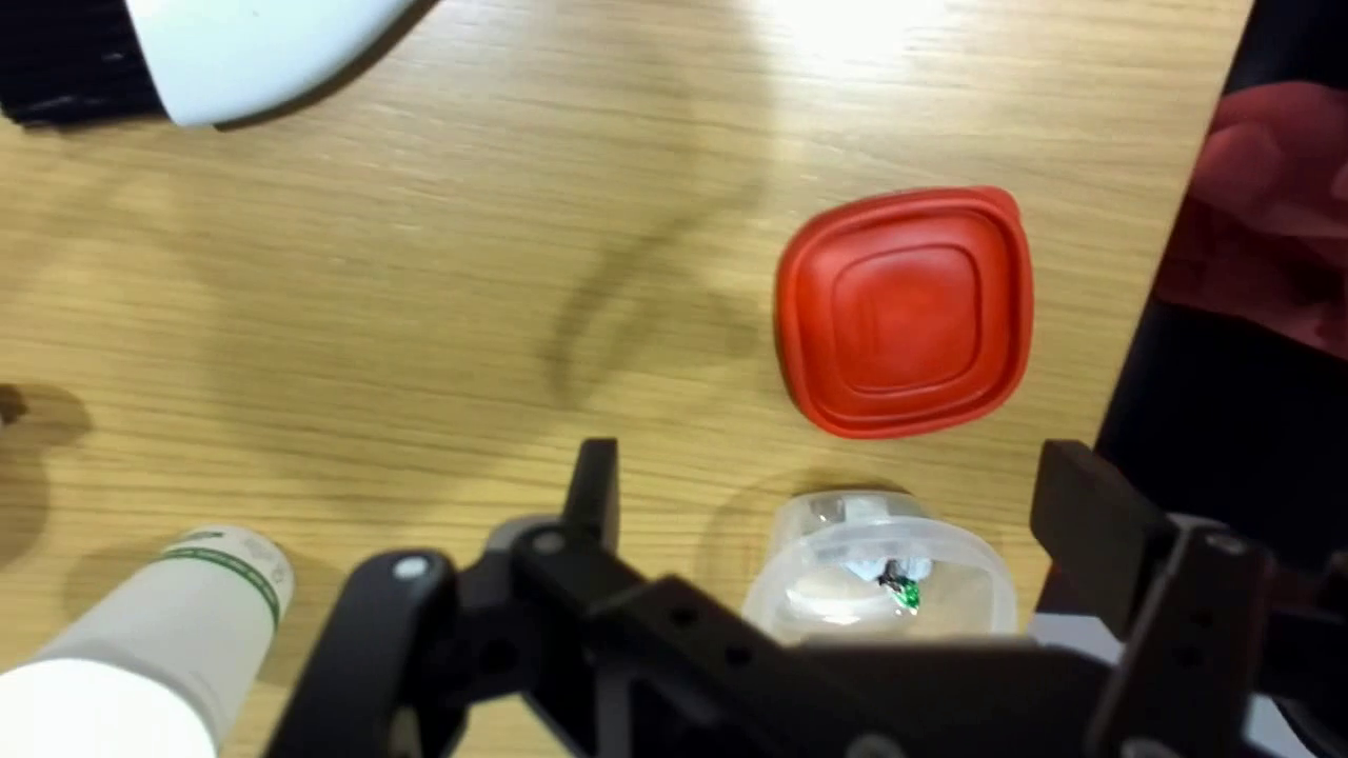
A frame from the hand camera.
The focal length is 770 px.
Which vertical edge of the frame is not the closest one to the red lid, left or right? Left.
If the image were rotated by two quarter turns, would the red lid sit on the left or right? Left.
